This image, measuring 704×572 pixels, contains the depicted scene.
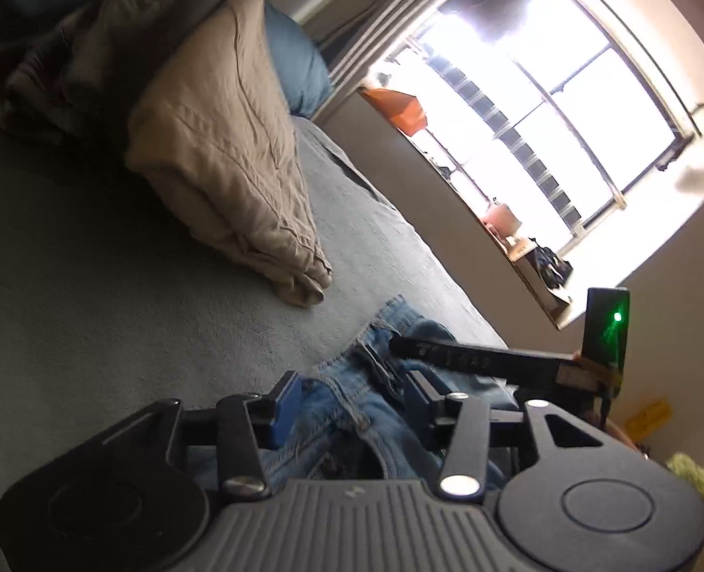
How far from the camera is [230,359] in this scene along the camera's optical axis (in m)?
0.198

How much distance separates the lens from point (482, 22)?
4.679ft

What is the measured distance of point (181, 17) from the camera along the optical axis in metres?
0.151

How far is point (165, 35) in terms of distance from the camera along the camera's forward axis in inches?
5.75

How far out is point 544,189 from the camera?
6.453ft

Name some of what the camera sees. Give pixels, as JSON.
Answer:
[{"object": "dark crumpled garment", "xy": [46, 76]}, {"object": "bright window", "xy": [545, 105]}]

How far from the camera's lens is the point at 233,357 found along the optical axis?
201 millimetres

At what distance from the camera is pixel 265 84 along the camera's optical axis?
0.271 metres

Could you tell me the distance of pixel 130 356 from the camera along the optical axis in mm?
147

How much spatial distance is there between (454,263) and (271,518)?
5.143 feet

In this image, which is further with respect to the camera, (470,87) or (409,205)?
(470,87)

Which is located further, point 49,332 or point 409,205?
point 409,205

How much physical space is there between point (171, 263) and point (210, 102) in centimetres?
10.2

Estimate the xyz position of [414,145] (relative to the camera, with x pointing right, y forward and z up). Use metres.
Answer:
(0.270, 1.477, 0.609)

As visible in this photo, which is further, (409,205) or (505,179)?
(505,179)

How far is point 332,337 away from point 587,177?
2303mm

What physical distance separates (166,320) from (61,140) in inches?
5.87

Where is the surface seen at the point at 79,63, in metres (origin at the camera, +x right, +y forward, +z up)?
(-0.157, 0.136, 0.130)
